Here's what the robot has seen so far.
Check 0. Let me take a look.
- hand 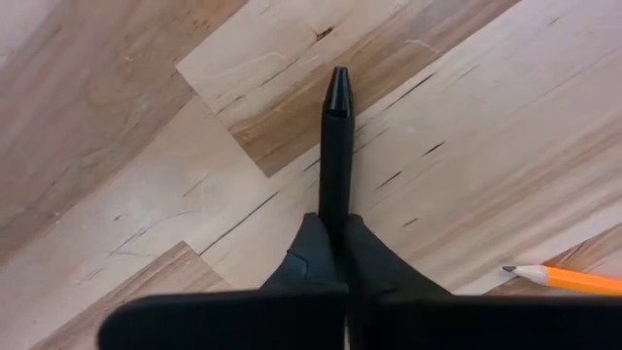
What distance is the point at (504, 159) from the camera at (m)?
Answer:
Estimated at 0.095 m.
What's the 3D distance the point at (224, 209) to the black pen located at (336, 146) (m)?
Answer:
Looks like 0.043 m.
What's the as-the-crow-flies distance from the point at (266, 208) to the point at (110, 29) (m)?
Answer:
roughly 0.065 m
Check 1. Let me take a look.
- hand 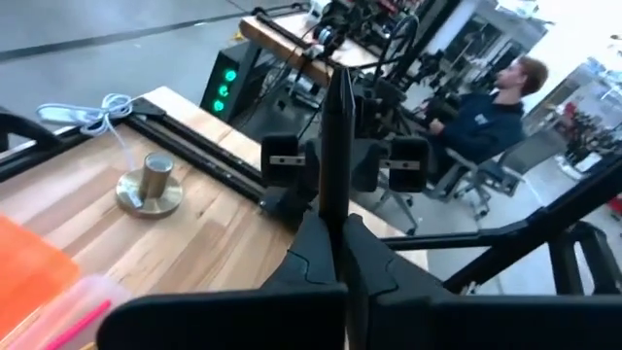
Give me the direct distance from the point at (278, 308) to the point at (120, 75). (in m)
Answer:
2.588 m or so.
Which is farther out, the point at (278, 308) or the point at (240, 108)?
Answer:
The point at (240, 108), it's more distant.
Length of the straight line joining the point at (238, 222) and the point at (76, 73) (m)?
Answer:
My estimate is 2.043 m.
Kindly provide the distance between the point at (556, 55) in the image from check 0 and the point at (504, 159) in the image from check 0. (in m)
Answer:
Close to 0.030 m.
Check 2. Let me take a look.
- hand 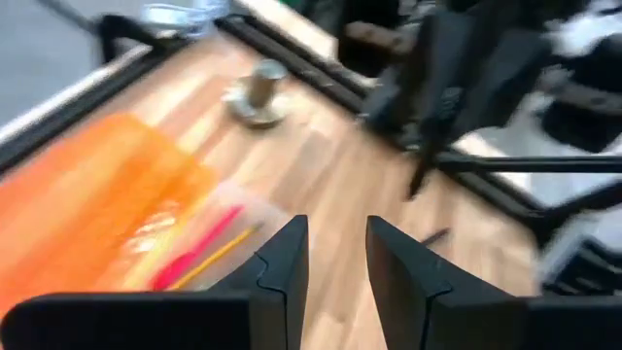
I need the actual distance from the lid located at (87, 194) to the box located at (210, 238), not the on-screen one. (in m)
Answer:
0.132 m or so.
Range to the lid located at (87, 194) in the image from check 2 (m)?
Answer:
Around 0.323 m.
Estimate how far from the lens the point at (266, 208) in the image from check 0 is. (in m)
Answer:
Depth: 0.101 m.
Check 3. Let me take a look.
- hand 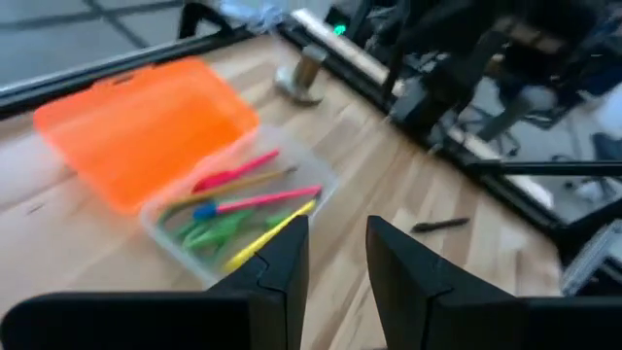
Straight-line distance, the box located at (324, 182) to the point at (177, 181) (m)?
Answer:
I get 0.190 m.
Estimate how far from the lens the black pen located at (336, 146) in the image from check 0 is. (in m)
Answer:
It's about 0.086 m away.
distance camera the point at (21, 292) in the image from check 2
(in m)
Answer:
0.268 m from the camera.
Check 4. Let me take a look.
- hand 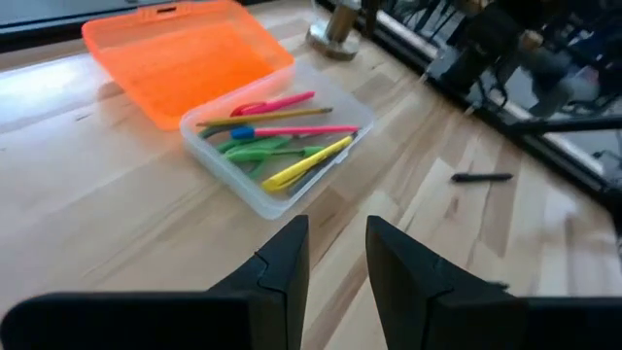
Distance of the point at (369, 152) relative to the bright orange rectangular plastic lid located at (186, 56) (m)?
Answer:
0.258 m
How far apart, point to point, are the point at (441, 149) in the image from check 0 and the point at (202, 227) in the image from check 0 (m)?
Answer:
The distance is about 0.080 m.
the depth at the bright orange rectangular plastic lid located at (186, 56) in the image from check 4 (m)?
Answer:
Close to 0.378 m.
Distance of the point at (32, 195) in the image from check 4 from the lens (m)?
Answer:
It's 0.235 m away.
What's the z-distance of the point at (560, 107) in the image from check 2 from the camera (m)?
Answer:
The depth is 0.201 m.
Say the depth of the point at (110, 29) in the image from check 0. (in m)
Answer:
I'd say 0.082 m.
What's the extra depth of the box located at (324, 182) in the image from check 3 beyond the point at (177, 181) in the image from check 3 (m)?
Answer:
It's 0.110 m farther away.
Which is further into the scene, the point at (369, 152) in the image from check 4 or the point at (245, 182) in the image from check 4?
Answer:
I'd go with the point at (369, 152) in the image from check 4.
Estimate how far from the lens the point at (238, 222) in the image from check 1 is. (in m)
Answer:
It's roughly 0.567 m from the lens.
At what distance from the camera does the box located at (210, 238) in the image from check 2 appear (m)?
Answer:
The camera is 0.360 m from the box located at (210, 238) in the image from check 2.
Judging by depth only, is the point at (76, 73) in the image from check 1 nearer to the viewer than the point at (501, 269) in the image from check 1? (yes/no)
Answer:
no
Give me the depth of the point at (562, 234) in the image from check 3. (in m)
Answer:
Looks like 0.600 m.
